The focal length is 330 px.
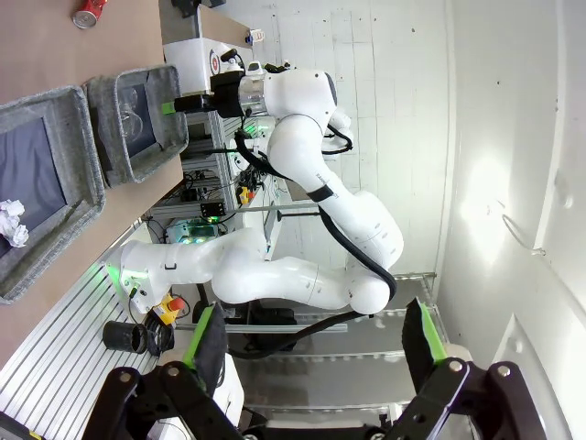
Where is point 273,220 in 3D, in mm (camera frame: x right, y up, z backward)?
(-197, 39, -2722)

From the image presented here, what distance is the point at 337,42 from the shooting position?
9.497 feet

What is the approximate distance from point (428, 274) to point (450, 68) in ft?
8.24

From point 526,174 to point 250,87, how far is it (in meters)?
2.05

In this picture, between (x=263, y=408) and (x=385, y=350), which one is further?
(x=385, y=350)

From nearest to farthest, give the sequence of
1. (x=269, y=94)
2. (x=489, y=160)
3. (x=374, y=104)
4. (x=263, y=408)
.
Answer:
(x=269, y=94), (x=489, y=160), (x=263, y=408), (x=374, y=104)

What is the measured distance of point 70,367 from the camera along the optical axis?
0.58m

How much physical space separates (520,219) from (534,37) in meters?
1.25

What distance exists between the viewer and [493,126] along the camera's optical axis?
88.79 inches

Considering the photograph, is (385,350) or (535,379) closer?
(535,379)

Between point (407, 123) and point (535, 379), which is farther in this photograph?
point (407, 123)

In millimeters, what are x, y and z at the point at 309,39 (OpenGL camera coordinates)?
(123, 1807, -2902)

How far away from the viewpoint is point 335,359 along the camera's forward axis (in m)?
3.22

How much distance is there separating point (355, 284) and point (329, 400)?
255.7cm

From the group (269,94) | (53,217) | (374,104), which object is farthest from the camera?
(374,104)

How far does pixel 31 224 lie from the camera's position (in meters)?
0.39

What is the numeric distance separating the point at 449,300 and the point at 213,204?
286.4 cm

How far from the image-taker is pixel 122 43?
60.8 centimetres

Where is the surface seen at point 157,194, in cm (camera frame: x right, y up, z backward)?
(-36.4, 7.9, -81.5)

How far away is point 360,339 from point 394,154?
6.596 feet

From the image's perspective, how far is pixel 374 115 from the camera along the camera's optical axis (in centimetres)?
320.1

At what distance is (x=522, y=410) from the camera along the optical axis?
69 millimetres

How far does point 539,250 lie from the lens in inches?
65.62
